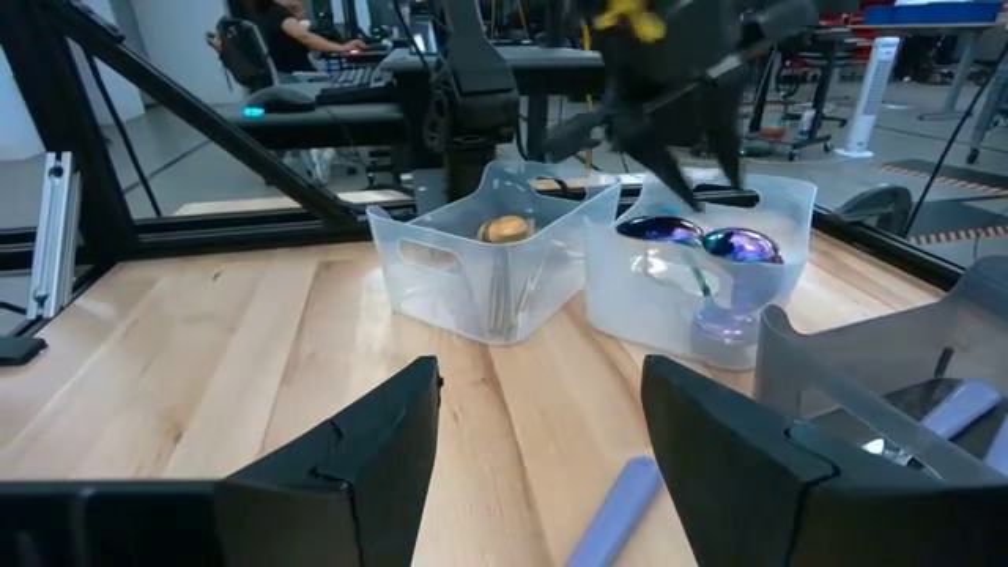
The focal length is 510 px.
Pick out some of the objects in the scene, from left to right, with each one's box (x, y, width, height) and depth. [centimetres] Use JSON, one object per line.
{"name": "computer keyboard", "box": [317, 68, 75, 38], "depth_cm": 93.6}
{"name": "clear plastic bin", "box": [367, 162, 254, 183], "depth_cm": 35.8}
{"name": "purple handle utensil", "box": [565, 457, 97, 110], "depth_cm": 24.7}
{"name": "clear plastic bin", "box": [586, 175, 230, 195], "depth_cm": 31.1}
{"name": "clear plastic bin", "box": [753, 257, 255, 227], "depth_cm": 29.7}
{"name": "white tower fan", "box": [836, 36, 63, 122], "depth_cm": 364.4}
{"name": "purple handle utensil", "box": [921, 380, 81, 59], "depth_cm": 28.6}
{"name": "purple handle utensil", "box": [984, 419, 24, 57], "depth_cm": 24.9}

